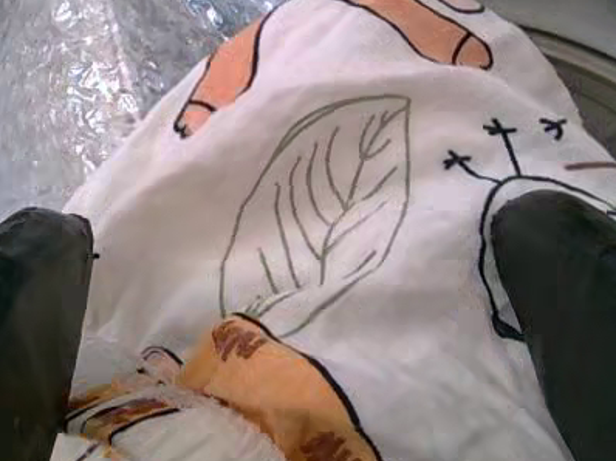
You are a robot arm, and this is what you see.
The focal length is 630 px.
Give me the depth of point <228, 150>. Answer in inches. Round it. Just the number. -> 5
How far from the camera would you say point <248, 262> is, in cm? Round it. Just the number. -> 12
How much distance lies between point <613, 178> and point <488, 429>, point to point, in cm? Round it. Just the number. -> 5
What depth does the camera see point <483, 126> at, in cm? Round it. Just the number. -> 11
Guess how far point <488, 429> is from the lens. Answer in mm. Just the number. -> 95
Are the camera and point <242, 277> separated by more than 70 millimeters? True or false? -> true
